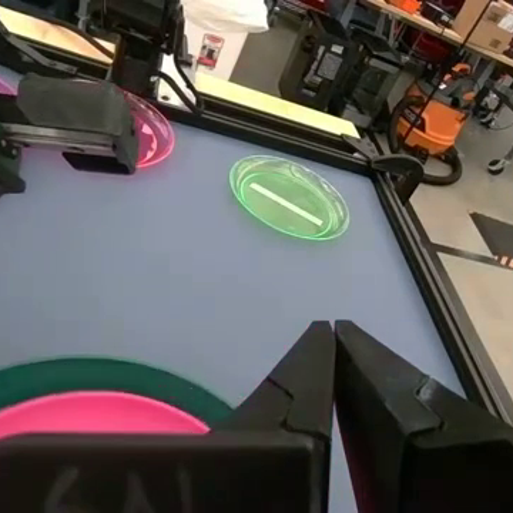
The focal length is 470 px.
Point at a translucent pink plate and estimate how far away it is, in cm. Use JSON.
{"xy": [76, 412], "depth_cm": 26.1}
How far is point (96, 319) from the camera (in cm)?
34.7
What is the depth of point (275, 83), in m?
2.87
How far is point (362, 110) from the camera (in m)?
2.81
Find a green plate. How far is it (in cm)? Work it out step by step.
Pixel: (285, 194)
Opposite edges: (233, 170), (346, 226)
Span in the image = √((346 - 233)² + (226 - 170)²) = 126 px
Real span ≈ 15.3 cm
Depth = focal length × real span / span in the image = 470 × 15.3 / 126 = 57.1 cm
